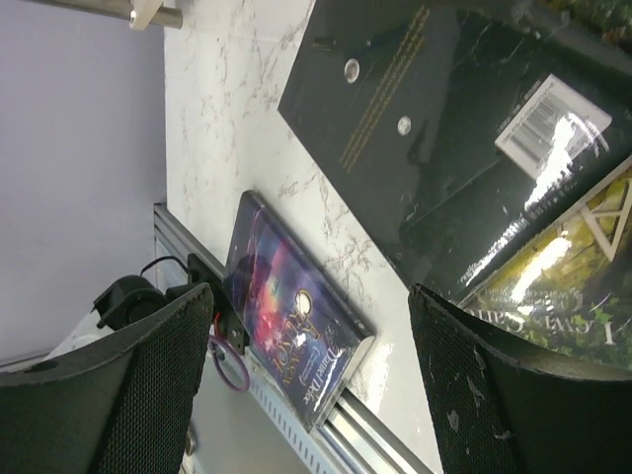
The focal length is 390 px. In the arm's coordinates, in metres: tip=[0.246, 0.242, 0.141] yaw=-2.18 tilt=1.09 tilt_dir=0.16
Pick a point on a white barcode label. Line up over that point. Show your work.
White barcode label: at (558, 122)
Going straight down, the gripper lands at: (457, 256)
Error right in the picture ≈ 0.045 m
Error up in the picture ≈ 0.065 m
Picture right, in the arm's axes = (cos(yaw), sin(yaw)) = (cos(-2.18), sin(-2.18)) = (-0.572, -0.820)
Picture up, in the arm's axes = (-sin(yaw), cos(yaw)) = (0.820, -0.572)
Move = error right × picture right + error up × picture up = 0.045 × (-0.572, -0.820) + 0.065 × (0.820, -0.572) = (0.028, -0.074) m
Target = tip + move = (0.246, 0.242) + (0.028, -0.074) = (0.274, 0.168) m
Length of the move = √(0.028² + (-0.074)²) = 0.079 m
Lined up before the move (within 0.02 m)? 0.079 ≥ 0.02, so no
